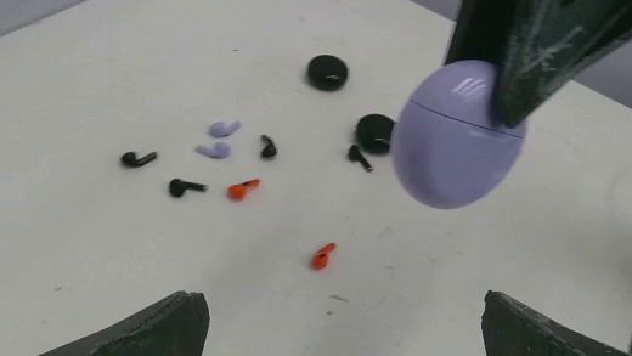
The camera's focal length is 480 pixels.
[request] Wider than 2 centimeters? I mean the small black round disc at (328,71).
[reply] yep
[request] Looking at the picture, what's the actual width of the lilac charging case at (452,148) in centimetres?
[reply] 3.4 centimeters
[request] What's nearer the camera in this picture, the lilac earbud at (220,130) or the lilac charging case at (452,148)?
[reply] the lilac charging case
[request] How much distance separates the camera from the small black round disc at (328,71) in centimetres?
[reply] 54.2 centimeters
